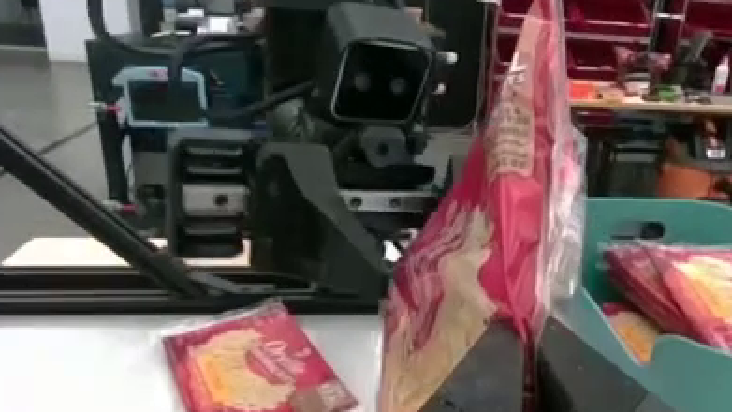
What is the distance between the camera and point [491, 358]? 8.3cm
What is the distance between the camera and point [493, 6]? 371.0cm
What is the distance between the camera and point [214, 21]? 259.2cm
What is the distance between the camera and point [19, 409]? 45.0cm
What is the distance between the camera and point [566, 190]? 10.9cm
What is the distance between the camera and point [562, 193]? 10.8cm
